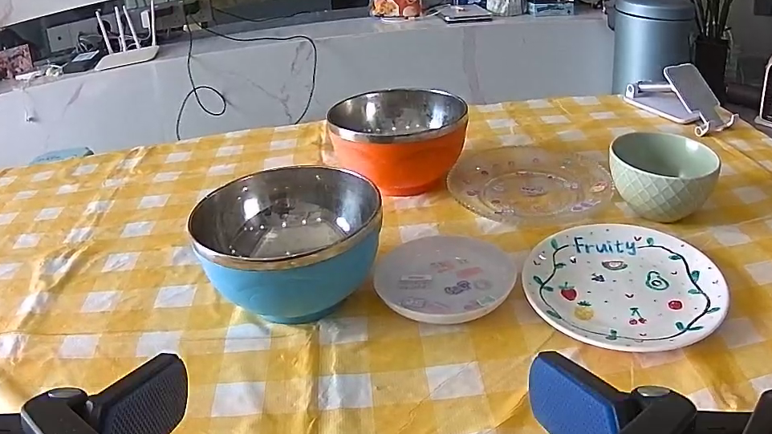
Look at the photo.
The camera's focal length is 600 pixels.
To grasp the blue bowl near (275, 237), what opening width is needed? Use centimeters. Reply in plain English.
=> The blue bowl near (275, 237): about 11.9 cm.
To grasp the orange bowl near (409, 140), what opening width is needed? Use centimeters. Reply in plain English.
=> The orange bowl near (409, 140): about 11.5 cm.
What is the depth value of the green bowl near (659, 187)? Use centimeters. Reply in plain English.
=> 42.1 cm, roughly.
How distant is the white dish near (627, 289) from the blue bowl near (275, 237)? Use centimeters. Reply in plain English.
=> That's roughly 24.6 cm.
